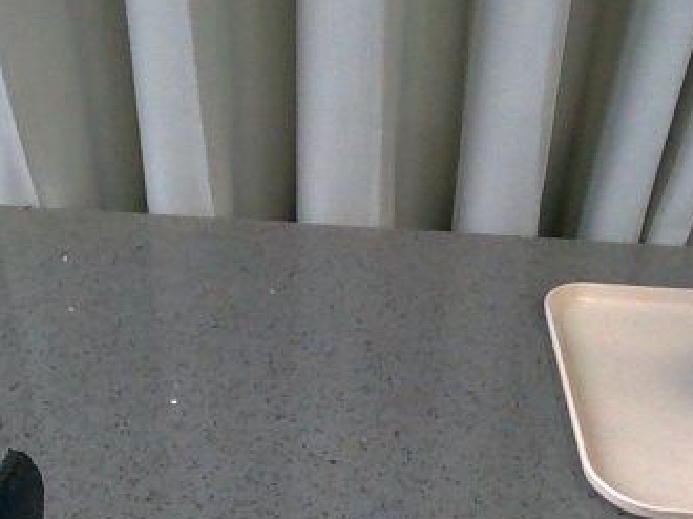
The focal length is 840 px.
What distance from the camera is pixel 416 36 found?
0.638 meters

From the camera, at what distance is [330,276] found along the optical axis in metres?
0.630

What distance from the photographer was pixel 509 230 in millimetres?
698

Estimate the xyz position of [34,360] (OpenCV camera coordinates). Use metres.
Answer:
(-0.198, 0.064, 0.518)

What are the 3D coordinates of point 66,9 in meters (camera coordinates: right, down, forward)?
(-0.217, -0.193, 0.647)

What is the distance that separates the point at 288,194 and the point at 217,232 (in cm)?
8.0

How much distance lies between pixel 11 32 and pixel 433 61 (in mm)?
319

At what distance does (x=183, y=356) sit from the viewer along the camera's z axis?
1.736 ft

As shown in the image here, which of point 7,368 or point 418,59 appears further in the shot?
point 418,59

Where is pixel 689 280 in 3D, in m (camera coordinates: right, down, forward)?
(0.257, 0.016, 0.642)

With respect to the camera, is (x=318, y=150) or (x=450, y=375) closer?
(x=450, y=375)

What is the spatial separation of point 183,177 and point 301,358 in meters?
0.233

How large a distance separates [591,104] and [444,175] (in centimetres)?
12.8

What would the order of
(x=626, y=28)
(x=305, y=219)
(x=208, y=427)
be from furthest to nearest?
(x=305, y=219) > (x=626, y=28) > (x=208, y=427)

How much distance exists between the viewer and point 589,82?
2.176 ft

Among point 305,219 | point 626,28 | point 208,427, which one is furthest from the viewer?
point 305,219

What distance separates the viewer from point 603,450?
0.465 meters

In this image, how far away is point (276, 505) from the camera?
0.418 m

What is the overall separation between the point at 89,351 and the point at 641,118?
0.428m

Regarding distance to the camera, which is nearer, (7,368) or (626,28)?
(7,368)

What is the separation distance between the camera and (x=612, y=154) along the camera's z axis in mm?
664

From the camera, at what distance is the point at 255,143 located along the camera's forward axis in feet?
2.304

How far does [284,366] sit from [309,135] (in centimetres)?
22.2
